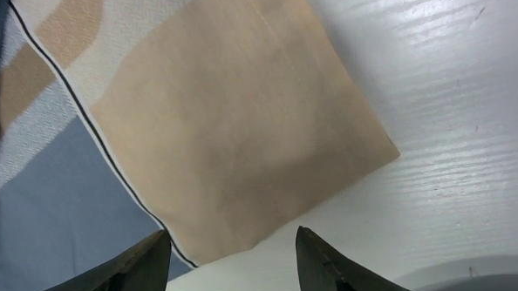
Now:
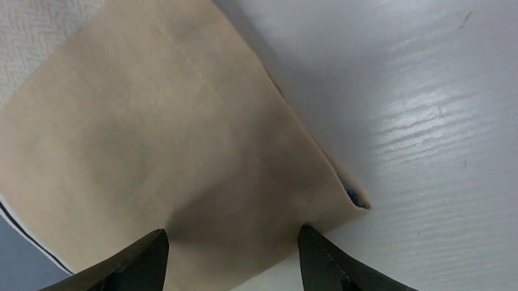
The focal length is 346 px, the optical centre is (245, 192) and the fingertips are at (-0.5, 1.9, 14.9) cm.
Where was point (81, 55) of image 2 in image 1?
[191, 19]
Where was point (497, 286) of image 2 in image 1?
[502, 242]
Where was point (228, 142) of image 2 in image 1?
[290, 95]
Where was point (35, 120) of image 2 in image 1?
[147, 66]
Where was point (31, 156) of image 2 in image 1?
[137, 97]
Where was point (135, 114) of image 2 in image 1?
[222, 68]
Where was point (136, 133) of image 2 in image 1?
[220, 84]
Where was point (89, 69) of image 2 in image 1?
[195, 30]
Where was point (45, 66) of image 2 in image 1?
[165, 25]
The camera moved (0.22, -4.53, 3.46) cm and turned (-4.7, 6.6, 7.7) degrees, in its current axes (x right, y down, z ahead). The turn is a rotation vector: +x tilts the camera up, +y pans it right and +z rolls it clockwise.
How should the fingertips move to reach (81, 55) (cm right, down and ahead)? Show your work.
In image 1: (191, 19)
Lens distortion: small
Corrected for the turn = (191, 19) rotated by (4.7, -6.6, -7.7) degrees = (119, -11)
Shift in y = -11 - 55 = -66 px
Pixels from centre = -11 - 192 = -203 px
Depth = (focal length * move down - pixels from centre * move ahead) / shift = (346 * (-4.53) - (-203) * 3.46) / (-66) = (-1567.38 - (-702.38)) / (-66) = -865 / (-66) = 13.1 cm
Right of the camera = (x - centre x) * depth / focal length = (81 - 245) * 13.1 / 346 = -6.2 cm
Down from the camera = (y - centre y) * depth / focal length = (55 - 192) * 13.1 / 346 = -5.2 cm
From the fingertips = (right, down, depth) - fingertips = (-6.2, -5.2, 13.1) - (-0.5, 1.9, 14.9) = (-5.7, -7.1, -1.8) cm
If I closed now, would that point be between the fingertips? no
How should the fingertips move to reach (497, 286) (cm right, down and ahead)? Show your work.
In image 1: (502, 242)
Lens distortion: small
Corrected for the turn = (502, 242) rotated by (4.7, -6.6, -7.7) degrees = (446, 181)
Shift in y = 181 - 286 = -105 px
Pixels from centre = 181 - 192 = -11 px
Depth = (focal length * move down - pixels from centre * move ahead) / shift = (346 * (-4.53) - (-11) * 3.46) / (-105) = (-1567.38 - (-38.06)) / (-105) = -1529.32 / (-105) = 14.6 cm
Right of the camera: about 10.8 cm
Down from the camera: about 4.0 cm
From the fingertips = (right, down, depth) - fingertips = (10.8, 4.0, 14.6) - (-0.5, 1.9, 14.9) = (11.3, 2.1, -0.3) cm
If I closed now, would that point be between the fingertips? no
